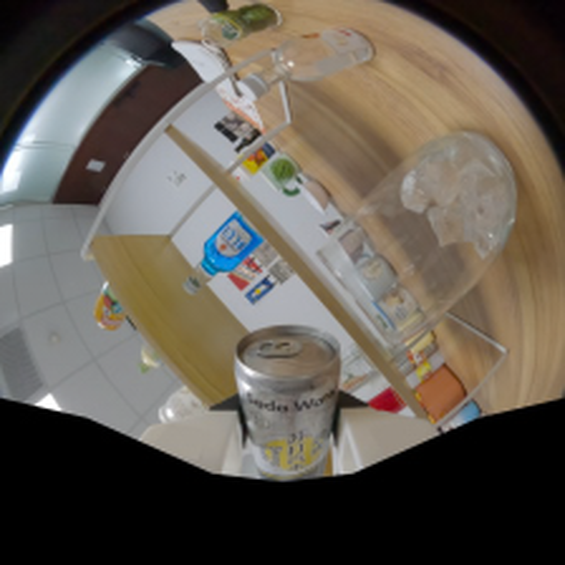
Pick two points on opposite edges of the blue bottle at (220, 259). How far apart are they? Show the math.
Real span ≈ 3.6 cm
Edge pixels: (204, 242), (230, 270)
Apparent span = √((230 − 204)² + (270 − 242)²) = 38 px
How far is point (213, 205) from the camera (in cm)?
199.9
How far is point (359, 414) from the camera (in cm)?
9.2
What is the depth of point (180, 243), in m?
2.114
